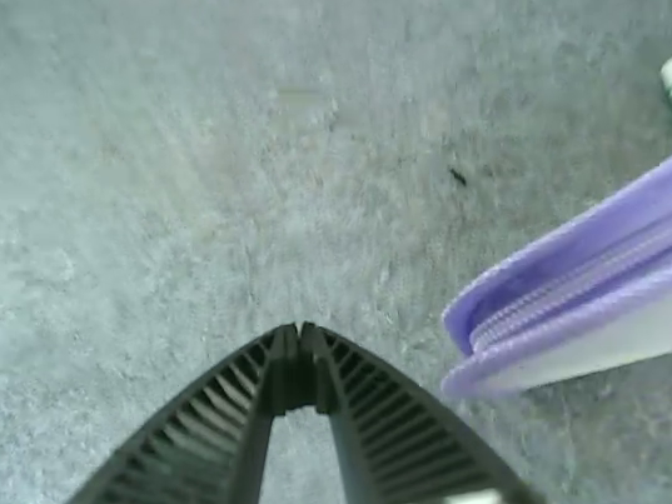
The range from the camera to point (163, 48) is 30.1 cm.
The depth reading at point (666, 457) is 28.6 cm.
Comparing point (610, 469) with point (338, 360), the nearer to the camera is point (338, 360).
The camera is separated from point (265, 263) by 29.5 cm.
